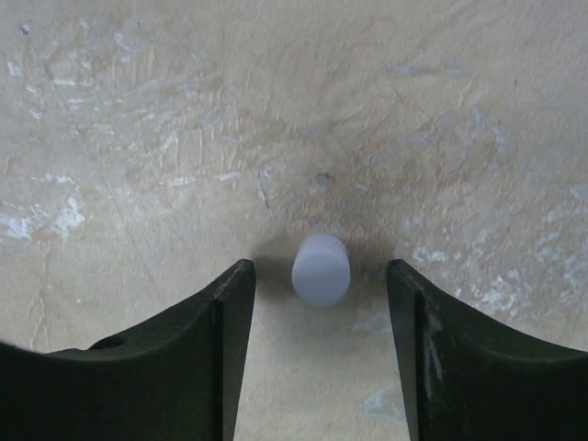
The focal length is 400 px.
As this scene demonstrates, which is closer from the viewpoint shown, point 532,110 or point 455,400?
point 455,400

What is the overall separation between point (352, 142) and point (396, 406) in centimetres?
11.2

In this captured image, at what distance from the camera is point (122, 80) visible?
0.473 ft

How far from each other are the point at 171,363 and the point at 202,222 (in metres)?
0.088

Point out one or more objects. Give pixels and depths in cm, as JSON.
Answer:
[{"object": "small white cap", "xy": [321, 270], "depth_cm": 13.2}]

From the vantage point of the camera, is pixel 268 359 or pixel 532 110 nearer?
pixel 532 110

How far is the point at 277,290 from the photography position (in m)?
0.157

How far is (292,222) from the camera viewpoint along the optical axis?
15.0 centimetres

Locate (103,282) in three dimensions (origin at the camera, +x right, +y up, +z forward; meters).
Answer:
(-0.075, -0.025, 0.163)

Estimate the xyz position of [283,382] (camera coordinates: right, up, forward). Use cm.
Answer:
(-0.4, -6.8, 16.7)

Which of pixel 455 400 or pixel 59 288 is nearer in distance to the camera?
pixel 455 400

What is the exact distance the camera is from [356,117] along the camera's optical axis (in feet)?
0.458

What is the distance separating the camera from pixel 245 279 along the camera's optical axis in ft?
0.427

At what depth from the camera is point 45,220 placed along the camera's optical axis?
0.159 meters

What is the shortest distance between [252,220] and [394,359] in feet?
0.265

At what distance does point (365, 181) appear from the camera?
0.474 feet

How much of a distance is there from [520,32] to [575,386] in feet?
0.418

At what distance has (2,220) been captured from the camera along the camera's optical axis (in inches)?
6.32
